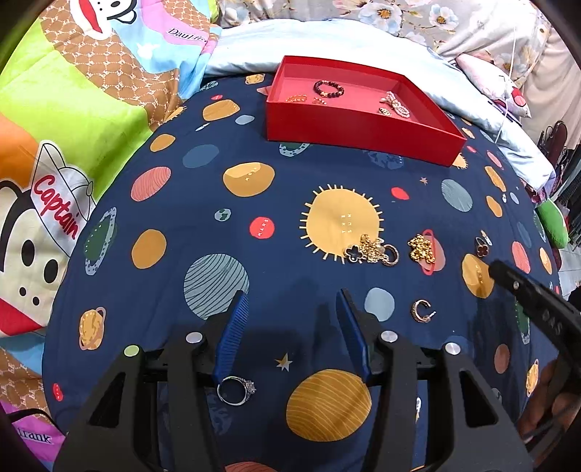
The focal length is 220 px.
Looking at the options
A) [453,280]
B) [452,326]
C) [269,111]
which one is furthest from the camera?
[269,111]

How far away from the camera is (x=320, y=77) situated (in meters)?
0.344

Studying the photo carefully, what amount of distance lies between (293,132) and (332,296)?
0.555 feet

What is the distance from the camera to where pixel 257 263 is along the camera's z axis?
156 millimetres

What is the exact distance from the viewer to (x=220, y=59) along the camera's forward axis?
13.21 inches

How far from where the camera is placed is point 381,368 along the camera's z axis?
0.209 ft

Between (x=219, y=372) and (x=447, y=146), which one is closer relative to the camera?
(x=219, y=372)

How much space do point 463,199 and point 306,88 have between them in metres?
0.298

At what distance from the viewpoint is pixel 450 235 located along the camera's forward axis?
7.02 inches

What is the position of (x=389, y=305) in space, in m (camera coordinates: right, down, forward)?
(0.071, 0.050, 0.144)

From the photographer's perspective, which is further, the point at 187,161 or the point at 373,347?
the point at 187,161

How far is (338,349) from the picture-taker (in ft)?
0.419

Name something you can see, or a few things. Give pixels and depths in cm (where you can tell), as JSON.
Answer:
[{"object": "gold clover chain", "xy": [370, 250]}, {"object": "small hoop", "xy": [420, 310]}, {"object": "silver ring", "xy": [236, 389]}, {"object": "red tray", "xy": [359, 134], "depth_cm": 21.4}, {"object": "clover ring", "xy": [482, 247]}, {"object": "cartoon monkey blanket", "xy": [55, 145]}]

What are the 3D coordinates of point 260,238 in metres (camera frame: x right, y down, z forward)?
(-0.023, 0.002, 0.167)

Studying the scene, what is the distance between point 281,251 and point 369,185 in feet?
0.361

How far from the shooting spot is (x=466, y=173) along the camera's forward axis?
23.4cm

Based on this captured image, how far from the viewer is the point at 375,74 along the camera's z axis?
12.81 inches

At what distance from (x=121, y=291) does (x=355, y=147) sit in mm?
270
